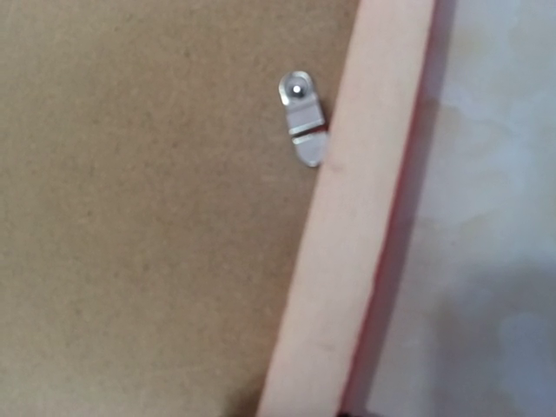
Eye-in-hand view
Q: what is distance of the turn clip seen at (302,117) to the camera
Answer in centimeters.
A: 10.8
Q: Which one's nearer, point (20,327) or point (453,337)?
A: point (453,337)
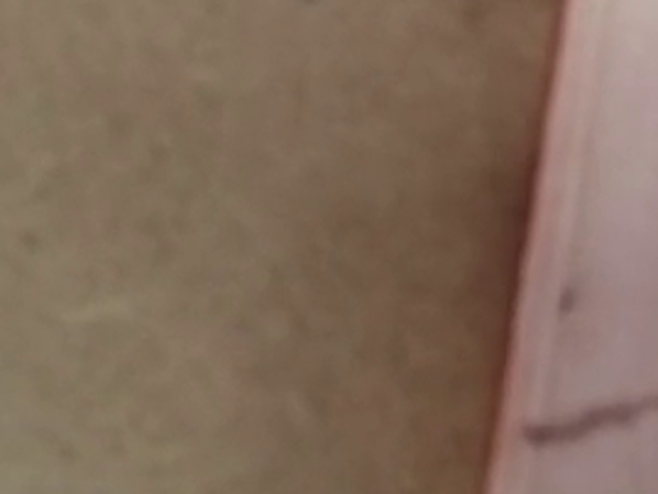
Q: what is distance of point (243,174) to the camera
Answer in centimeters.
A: 9.2
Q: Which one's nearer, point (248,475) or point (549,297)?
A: point (549,297)
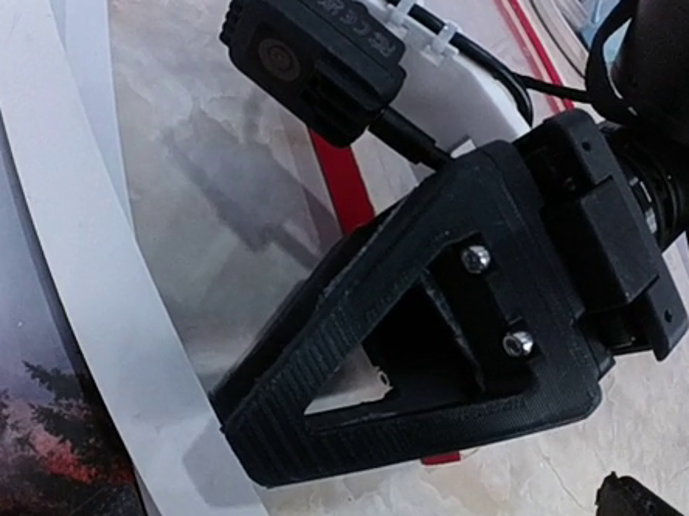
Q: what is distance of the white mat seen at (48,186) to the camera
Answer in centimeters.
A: 14.3
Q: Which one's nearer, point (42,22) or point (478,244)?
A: point (478,244)
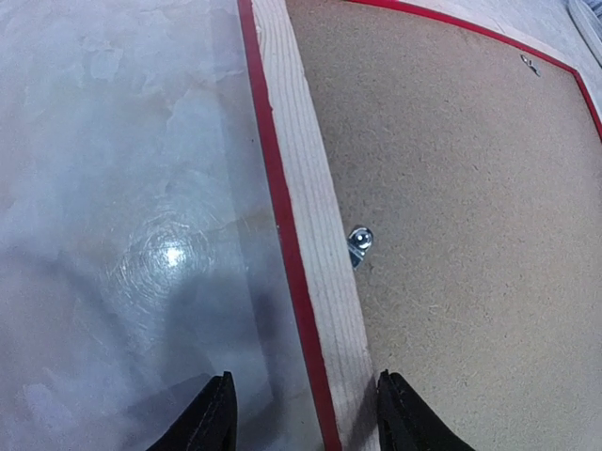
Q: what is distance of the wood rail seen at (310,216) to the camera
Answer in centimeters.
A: 10.0
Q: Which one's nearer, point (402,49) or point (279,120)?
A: point (279,120)
